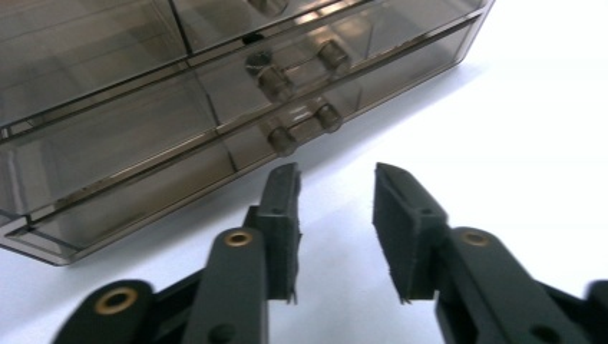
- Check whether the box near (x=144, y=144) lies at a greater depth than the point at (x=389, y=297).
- Nope.
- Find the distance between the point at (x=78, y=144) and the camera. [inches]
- 3.7 in.
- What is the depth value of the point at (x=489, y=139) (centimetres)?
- 16.6 cm.
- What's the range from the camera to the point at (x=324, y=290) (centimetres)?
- 12.7 cm.
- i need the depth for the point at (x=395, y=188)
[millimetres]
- 86 mm.
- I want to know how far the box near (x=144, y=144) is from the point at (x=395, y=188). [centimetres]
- 8.3 cm.
